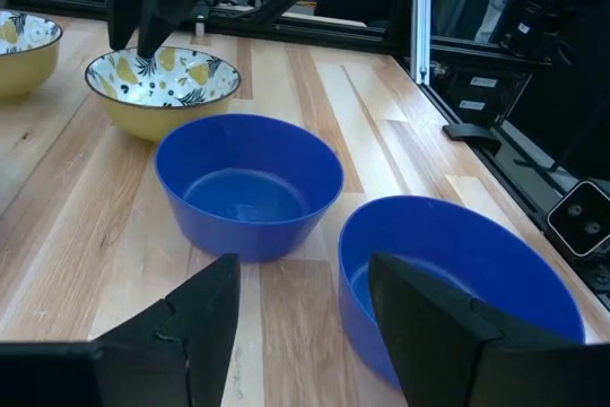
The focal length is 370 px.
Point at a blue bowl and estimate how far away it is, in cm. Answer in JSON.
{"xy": [251, 173], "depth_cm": 29.7}
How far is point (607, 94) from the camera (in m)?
1.983
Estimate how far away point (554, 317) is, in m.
0.189
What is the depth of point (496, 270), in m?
0.221
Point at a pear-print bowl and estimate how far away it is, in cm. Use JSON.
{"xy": [12, 66], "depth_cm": 29.9}
